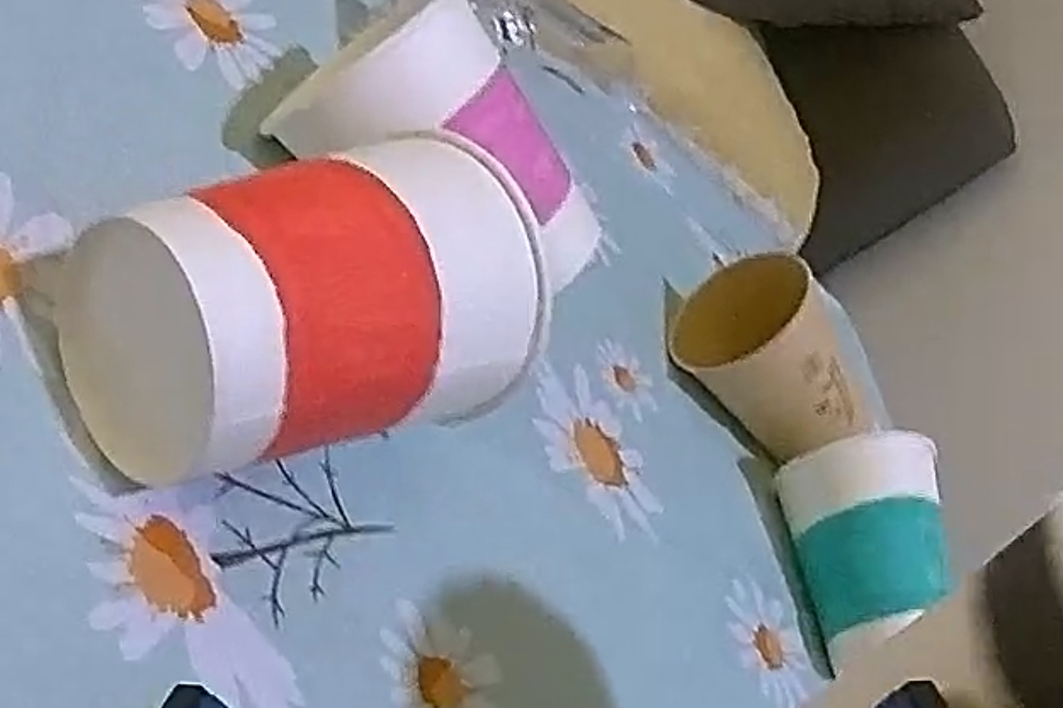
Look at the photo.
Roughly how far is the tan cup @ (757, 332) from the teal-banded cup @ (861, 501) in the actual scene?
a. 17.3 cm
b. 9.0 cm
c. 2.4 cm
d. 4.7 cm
b. 9.0 cm
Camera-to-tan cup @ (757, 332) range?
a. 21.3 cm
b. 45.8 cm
b. 45.8 cm
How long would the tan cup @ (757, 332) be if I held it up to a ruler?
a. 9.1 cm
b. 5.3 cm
a. 9.1 cm
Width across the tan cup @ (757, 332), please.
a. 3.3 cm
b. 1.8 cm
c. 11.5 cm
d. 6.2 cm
d. 6.2 cm
